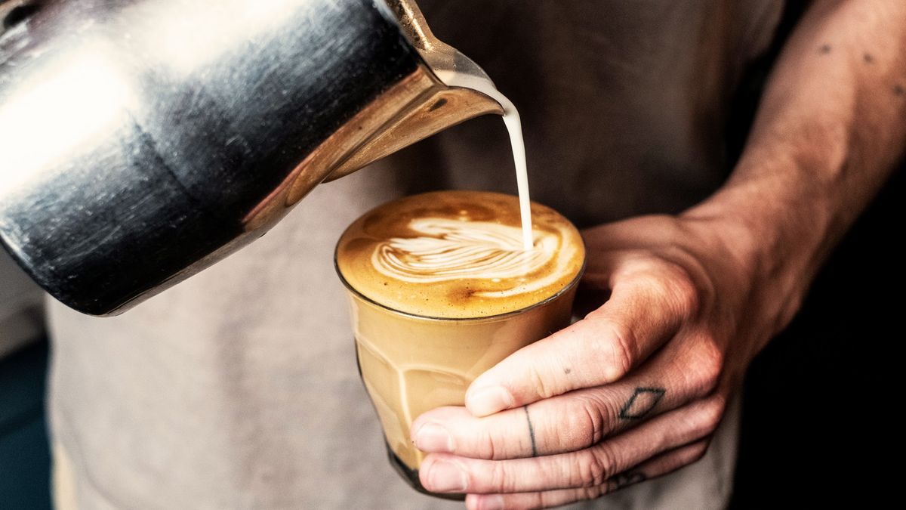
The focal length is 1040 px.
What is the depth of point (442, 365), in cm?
33.9
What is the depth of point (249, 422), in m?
0.427
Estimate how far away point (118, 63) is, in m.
0.259
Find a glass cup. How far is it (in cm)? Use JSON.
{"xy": [436, 360], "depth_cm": 33.8}
